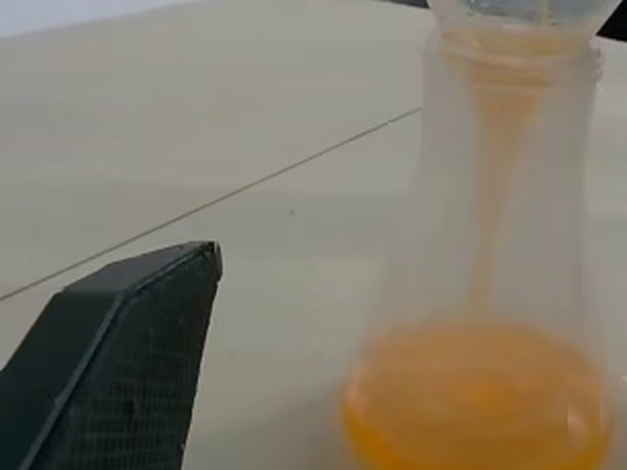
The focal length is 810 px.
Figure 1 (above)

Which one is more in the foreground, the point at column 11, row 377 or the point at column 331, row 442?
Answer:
the point at column 11, row 377
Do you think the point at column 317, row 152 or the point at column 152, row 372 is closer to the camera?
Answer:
the point at column 152, row 372
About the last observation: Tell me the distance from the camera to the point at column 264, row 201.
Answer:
~411 millimetres
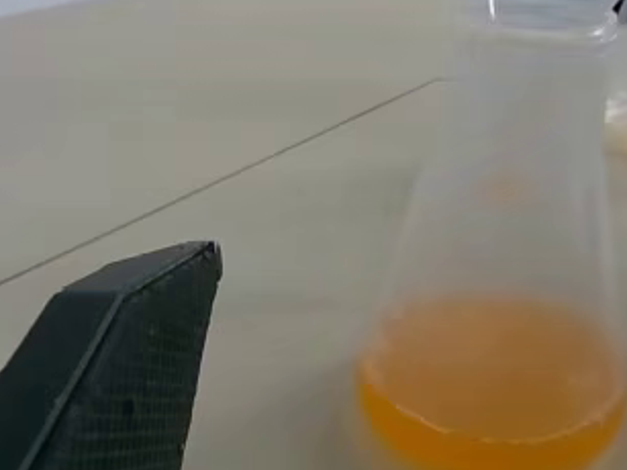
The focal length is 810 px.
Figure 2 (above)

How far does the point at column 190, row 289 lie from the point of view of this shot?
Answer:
~93 millimetres
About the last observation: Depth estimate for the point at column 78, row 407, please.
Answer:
~67 millimetres
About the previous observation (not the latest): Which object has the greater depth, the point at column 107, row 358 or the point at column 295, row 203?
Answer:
the point at column 295, row 203
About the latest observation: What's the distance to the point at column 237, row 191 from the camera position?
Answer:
~398 millimetres
